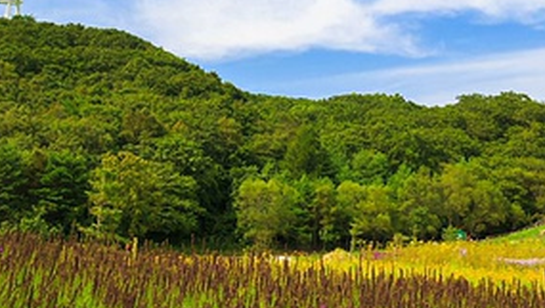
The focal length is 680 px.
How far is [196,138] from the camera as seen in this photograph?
80615 mm

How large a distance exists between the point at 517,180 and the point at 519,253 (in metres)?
56.6

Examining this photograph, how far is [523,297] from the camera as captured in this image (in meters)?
5.66

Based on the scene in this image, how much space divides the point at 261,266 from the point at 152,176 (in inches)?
2315

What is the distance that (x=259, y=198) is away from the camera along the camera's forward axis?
68498 millimetres

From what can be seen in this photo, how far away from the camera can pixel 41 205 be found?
6156cm

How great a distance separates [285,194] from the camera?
224 ft

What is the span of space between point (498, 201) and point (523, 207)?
6.13 m

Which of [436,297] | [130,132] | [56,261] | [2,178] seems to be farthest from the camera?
[130,132]

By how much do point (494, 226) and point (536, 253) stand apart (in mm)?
50387

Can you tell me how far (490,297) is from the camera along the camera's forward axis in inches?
227

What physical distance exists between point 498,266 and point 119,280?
416 inches

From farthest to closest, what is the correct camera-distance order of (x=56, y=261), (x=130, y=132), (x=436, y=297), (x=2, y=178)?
(x=130, y=132) → (x=2, y=178) → (x=56, y=261) → (x=436, y=297)

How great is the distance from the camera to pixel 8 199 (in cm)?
6032

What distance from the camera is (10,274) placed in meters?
7.38

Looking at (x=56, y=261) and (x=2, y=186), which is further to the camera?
(x=2, y=186)

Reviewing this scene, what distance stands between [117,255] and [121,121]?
73677 millimetres

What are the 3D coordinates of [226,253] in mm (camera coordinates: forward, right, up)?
(10589, -623, -1464)

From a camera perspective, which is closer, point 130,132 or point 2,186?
point 2,186

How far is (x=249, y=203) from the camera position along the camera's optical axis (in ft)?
228

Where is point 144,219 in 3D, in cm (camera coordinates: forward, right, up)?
(6439, -1092, -563)

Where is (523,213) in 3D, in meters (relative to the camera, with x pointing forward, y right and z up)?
(67.12, 25.68, -6.27)
